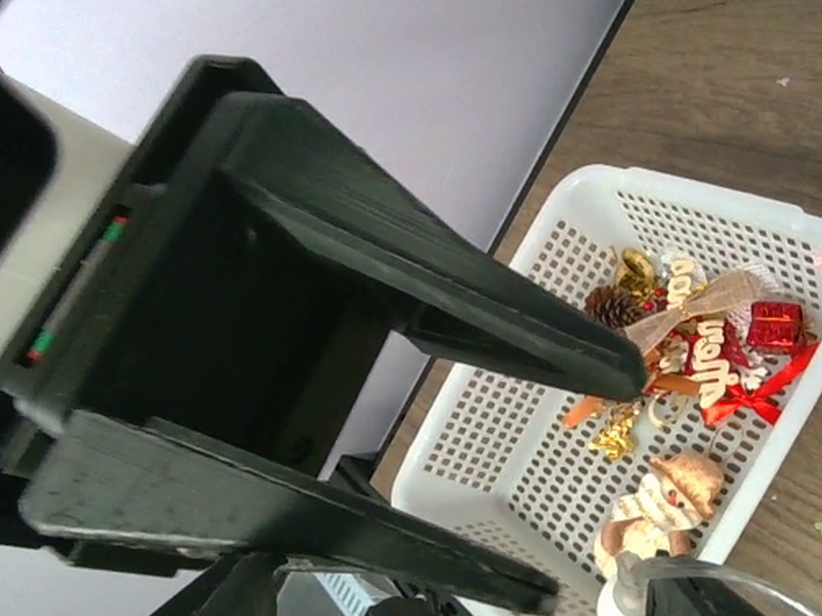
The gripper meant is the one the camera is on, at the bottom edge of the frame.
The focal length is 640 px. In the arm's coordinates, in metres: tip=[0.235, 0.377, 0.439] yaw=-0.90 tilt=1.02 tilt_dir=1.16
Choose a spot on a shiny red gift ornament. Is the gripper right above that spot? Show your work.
Shiny red gift ornament: at (776, 330)
Going straight down, the gripper lands at: (487, 592)
Gap right in the image ≈ -0.021 m (measured in the arm's xy plane; from this camera angle, the point appears right of the landing spot)
Gap up in the image ≈ 0.202 m
Image right, in the arm's axes = (cos(yaw), sin(yaw)) = (cos(-0.90), sin(-0.90)) = (0.622, -0.783)
Image up, in the arm's axes = (-sin(yaw), cos(yaw)) = (0.783, 0.622)
Move = gap right × image right + gap up × image up = -0.021 × (0.622, -0.783) + 0.202 × (0.783, 0.622) = (0.145, 0.142) m
Target = tip + move = (0.235, 0.377) + (0.145, 0.142) = (0.380, 0.519) m
Distance to move = √(0.145² + 0.142²) = 0.203 m
Lined up (within 0.02 m)? 0.203 ≥ 0.02, so no
